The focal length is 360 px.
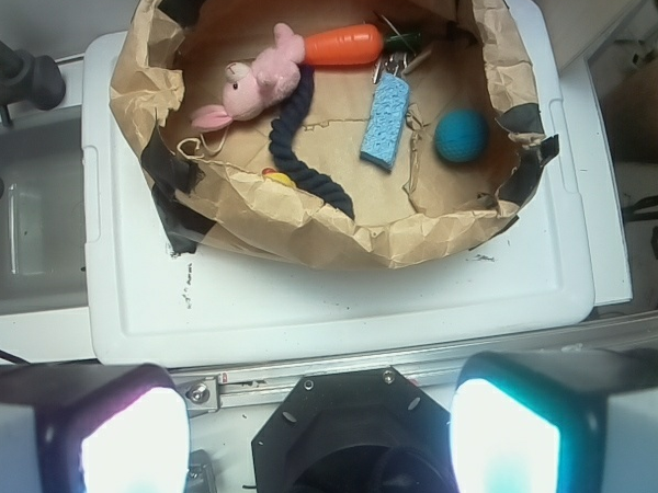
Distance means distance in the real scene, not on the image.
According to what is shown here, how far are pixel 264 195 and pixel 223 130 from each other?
13.9 cm

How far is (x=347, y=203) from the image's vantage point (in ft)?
0.941

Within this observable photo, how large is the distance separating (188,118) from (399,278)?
0.217 metres

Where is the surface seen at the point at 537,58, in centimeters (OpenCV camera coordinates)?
(18.7, -16.8, 31.9)

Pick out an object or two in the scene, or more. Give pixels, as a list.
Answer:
- navy twisted rope (293,127)
- white plastic counter (337,308)
- crumpled brown paper basket (304,225)
- orange carrot toy (341,42)

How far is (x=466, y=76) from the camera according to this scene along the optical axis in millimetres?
293

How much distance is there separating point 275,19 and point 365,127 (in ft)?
0.394

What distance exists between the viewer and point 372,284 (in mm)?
296

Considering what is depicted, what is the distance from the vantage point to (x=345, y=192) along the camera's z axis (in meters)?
0.294

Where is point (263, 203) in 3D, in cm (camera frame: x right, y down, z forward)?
(-3.4, -2.3, 18.9)

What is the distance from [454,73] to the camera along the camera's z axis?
30.1cm

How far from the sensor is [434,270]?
0.299 metres

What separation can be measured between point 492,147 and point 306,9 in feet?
0.630

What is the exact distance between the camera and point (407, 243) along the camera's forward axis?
199 mm

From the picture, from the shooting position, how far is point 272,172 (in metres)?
0.287
